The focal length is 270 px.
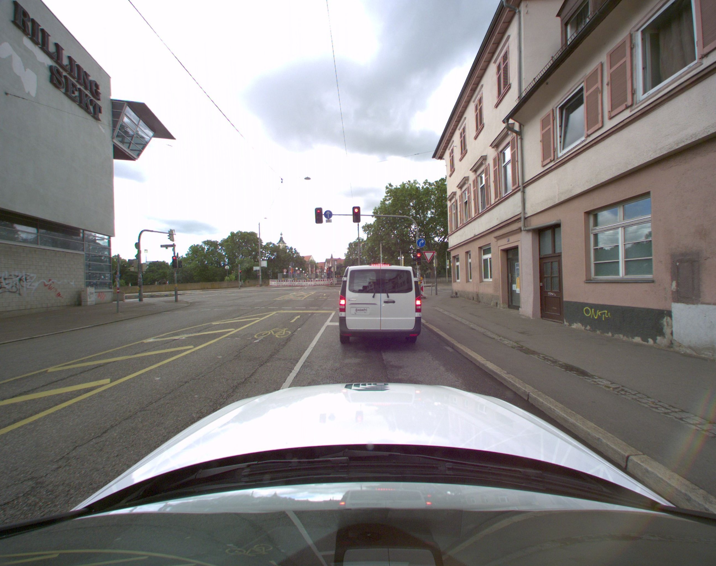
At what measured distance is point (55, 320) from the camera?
11723mm

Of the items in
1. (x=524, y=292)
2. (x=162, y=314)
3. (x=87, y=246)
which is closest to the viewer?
(x=524, y=292)

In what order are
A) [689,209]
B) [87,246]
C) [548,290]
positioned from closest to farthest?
[689,209] → [548,290] → [87,246]

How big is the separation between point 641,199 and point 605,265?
1624mm

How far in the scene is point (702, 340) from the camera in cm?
464

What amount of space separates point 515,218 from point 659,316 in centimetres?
561

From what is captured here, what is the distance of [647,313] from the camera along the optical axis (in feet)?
18.2

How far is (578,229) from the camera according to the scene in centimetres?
724

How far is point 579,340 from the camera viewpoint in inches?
243

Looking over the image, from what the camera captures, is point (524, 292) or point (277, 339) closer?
point (277, 339)

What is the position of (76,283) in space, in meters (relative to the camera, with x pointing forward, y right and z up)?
(16.53, -17.67, -0.15)

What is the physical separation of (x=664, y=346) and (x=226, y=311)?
14.7 m

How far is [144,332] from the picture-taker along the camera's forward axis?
27.5 ft

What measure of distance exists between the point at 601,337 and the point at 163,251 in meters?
22.9

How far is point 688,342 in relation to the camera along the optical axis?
4.85 m

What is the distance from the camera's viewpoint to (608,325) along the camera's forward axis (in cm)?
643

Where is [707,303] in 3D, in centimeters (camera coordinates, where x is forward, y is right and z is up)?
(455, 585, -38)

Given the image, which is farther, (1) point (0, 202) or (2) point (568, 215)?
(1) point (0, 202)

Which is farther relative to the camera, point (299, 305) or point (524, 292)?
point (299, 305)

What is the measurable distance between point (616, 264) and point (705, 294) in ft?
6.27

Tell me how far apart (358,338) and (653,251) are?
246 inches

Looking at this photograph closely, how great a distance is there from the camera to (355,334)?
225 inches

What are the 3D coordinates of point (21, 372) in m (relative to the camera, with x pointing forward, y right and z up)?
(4.78, -6.09, -1.60)
